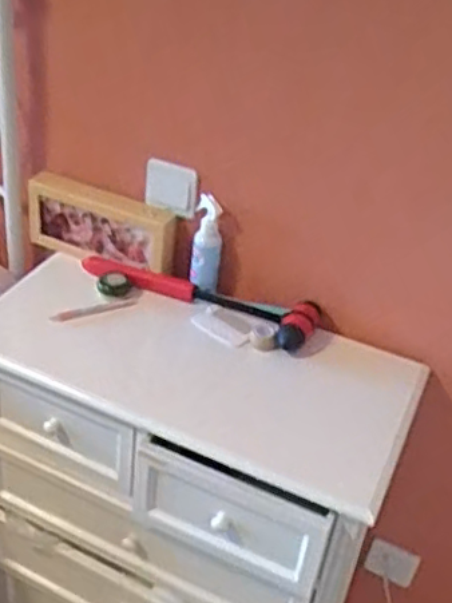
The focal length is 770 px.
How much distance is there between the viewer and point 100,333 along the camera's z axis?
1.167m

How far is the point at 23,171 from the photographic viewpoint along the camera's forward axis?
1.318 metres

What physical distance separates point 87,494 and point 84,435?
0.119 m

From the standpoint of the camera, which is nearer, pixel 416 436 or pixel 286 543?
pixel 286 543

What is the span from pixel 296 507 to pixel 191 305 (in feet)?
1.242

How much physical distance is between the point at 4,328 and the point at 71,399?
15.8 centimetres

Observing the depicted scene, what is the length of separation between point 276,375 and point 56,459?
36.3cm

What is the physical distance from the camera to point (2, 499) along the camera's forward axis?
128.5cm

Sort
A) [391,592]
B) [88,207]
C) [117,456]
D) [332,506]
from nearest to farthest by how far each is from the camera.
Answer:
[332,506] < [117,456] < [88,207] < [391,592]

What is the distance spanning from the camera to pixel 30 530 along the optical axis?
1.286 meters

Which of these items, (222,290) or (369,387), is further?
(222,290)

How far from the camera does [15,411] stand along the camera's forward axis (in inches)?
45.62

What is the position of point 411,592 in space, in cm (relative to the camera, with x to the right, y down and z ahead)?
(33.4, 53.0, 144.4)

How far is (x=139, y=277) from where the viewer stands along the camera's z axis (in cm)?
124.3

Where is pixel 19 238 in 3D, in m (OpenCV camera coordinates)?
(-0.376, -0.114, 1.382)

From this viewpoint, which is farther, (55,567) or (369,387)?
(55,567)

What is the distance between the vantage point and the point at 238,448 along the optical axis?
102.9 centimetres

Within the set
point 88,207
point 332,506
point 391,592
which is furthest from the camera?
point 391,592

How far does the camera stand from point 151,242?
124.2 cm

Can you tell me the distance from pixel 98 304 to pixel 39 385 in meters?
0.170

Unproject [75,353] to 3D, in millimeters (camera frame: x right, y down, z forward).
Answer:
(-222, 77, 1129)

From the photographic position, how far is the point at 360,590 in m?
1.462

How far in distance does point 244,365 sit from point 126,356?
0.174 m
